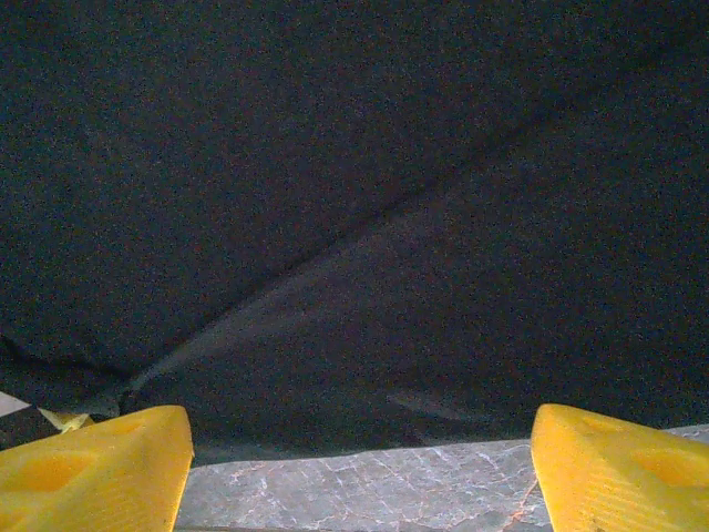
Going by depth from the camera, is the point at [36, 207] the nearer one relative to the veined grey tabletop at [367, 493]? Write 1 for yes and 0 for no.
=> 0
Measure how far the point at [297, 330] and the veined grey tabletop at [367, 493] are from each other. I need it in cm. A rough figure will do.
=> 12 centimetres
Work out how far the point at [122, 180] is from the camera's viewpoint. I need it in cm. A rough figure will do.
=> 27 centimetres
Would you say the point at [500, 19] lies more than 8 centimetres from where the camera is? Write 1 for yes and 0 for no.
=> 1
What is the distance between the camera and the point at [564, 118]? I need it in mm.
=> 155 millimetres
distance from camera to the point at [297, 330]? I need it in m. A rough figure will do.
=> 0.25 metres
